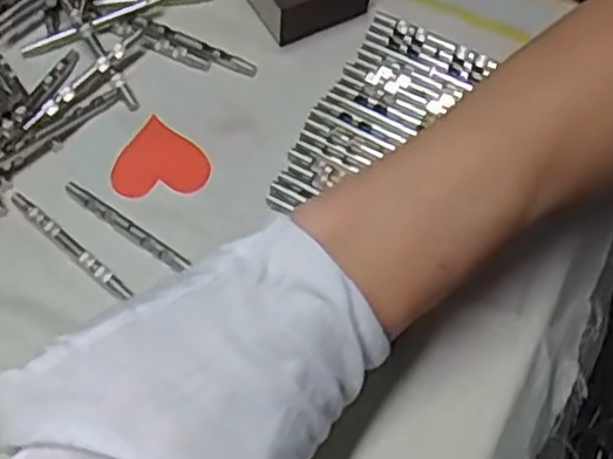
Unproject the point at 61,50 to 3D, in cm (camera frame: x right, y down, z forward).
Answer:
(-11.0, -8.0, 36.4)

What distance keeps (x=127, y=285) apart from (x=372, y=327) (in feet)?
0.36

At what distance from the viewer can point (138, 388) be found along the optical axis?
0.21 meters

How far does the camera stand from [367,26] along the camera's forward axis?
380mm

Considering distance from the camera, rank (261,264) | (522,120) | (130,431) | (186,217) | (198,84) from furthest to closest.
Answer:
(198,84)
(186,217)
(522,120)
(261,264)
(130,431)

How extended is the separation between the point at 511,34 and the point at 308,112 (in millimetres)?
104

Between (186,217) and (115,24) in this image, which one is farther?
(115,24)

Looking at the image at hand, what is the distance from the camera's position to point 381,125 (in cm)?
34.8

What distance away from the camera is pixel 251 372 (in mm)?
222

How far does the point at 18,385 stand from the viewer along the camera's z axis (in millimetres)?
211

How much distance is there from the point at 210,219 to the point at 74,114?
7.9 cm

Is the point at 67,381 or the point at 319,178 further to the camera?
the point at 319,178

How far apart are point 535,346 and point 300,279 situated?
0.11m

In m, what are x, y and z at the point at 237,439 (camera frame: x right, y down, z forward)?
(-0.018, 0.054, 0.211)

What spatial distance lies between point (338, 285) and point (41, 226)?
0.14 metres

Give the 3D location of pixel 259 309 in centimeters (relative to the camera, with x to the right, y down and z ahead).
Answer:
(-1.3, 2.3, 23.4)

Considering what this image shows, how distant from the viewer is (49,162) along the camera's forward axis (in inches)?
13.30

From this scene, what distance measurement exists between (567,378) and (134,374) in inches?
6.98

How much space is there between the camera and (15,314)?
30.1 centimetres

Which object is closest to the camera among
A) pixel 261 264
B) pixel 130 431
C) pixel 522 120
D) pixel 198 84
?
pixel 130 431

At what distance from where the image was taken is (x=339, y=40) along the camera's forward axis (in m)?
0.38

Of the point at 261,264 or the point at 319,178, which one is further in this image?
the point at 319,178

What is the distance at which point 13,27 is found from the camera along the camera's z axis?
1.224 feet
